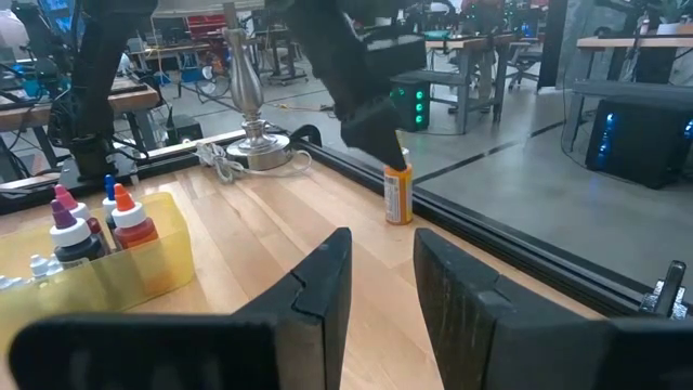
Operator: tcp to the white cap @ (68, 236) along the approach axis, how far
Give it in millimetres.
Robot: 181 millimetres.
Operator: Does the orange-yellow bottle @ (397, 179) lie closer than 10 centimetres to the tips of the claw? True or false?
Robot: False.
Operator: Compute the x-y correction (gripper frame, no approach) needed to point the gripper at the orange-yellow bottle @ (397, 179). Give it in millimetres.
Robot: Right: 55 millimetres and down: 79 millimetres.
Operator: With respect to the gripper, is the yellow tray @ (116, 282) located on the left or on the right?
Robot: Left.
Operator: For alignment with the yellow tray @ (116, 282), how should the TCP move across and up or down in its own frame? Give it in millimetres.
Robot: Left: 228 millimetres and down: 138 millimetres.
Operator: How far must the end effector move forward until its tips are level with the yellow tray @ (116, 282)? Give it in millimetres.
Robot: 184 millimetres.
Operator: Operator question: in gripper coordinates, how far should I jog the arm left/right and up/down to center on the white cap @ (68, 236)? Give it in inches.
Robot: Left: 10.2 inches and down: 3.5 inches.
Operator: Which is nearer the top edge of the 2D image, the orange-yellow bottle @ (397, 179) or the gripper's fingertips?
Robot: The orange-yellow bottle @ (397, 179).
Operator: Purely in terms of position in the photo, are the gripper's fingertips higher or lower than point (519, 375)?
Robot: Higher.
